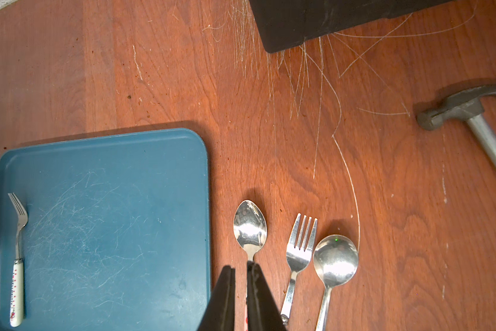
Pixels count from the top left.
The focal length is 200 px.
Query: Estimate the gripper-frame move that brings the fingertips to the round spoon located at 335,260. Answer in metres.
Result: It's 0.078 metres right, 0.058 metres down and 0.058 metres forward.
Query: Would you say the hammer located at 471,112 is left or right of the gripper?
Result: Looks like right.
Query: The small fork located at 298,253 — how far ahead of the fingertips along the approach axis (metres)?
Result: Roughly 0.075 metres.
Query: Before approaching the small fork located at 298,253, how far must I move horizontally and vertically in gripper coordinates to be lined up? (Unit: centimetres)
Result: To line the gripper up with the small fork located at 298,253 in its own frame, it should move 5.2 centimetres right and 7.0 centimetres down.
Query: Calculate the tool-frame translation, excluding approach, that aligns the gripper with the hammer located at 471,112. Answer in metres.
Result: The in-plane displacement from the gripper axis to the hammer located at 471,112 amounts to 0.175 metres right and 0.053 metres up.
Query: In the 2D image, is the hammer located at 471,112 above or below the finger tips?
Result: In the 2D image, the hammer located at 471,112 is above the finger tips.
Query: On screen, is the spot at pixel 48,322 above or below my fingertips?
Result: In the photo, the spot at pixel 48,322 is below the fingertips.
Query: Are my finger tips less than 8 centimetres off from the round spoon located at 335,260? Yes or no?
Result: no
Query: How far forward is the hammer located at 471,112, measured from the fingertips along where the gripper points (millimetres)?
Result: Around 93 millimetres to go.
